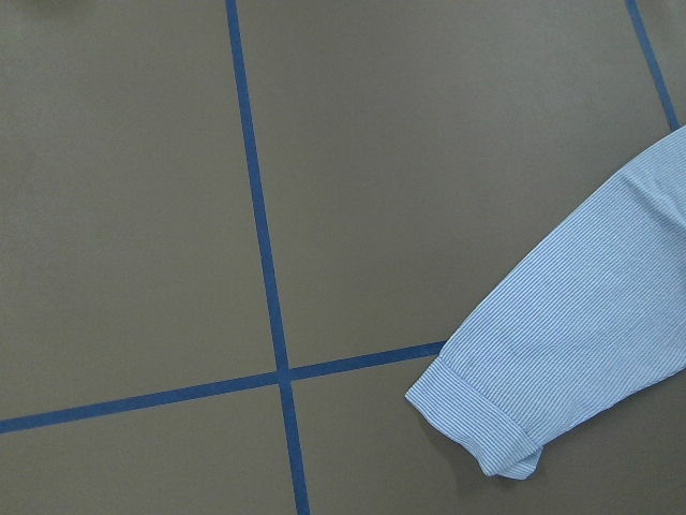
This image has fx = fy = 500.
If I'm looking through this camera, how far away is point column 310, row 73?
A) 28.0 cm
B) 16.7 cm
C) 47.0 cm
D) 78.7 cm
C
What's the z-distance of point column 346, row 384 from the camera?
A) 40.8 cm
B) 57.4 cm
A
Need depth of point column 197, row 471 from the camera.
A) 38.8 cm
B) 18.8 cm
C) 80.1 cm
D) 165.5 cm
A
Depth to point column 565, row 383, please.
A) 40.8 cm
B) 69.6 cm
A
